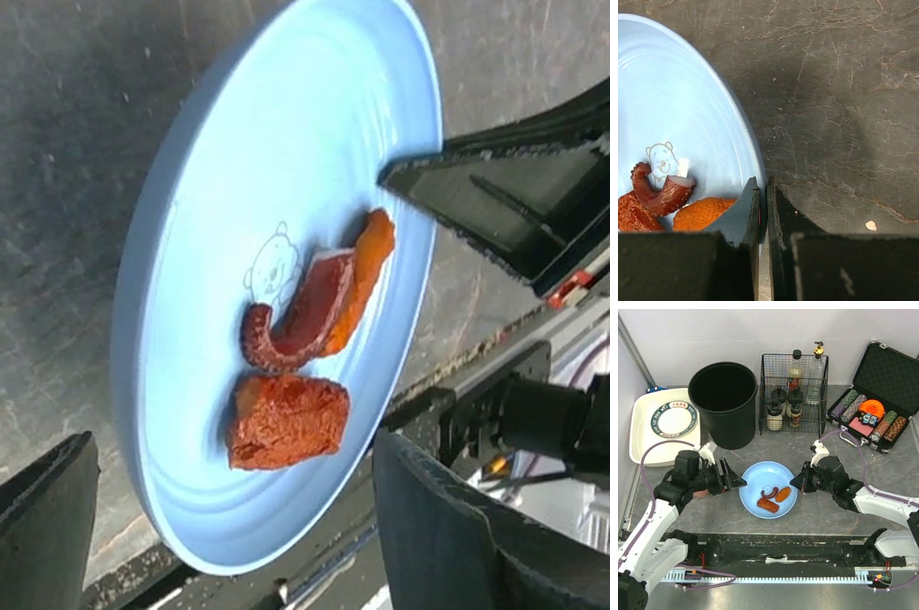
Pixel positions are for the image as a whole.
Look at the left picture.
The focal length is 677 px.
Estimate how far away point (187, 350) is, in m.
0.207
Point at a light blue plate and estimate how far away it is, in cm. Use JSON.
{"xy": [259, 170], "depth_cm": 21.2}
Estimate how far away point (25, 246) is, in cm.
25.0
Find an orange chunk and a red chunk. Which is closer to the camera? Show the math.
Orange chunk: pixel (364, 263), depth: about 27.2 cm
Red chunk: pixel (290, 422), depth: about 24.4 cm
Compare the depths: 24.4 < 27.2
Closer to the camera: red chunk
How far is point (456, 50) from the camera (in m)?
0.448
